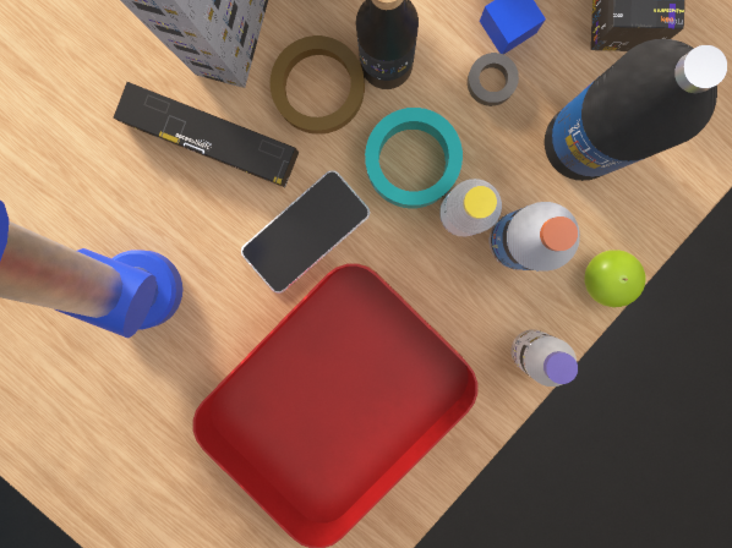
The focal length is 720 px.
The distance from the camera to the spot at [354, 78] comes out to 31.4 inches.
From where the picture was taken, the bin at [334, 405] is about 32.4 inches away.
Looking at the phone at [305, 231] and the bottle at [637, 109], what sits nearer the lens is the bottle.
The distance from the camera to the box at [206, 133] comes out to 31.1 inches.
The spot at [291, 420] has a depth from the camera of 32.5 inches.
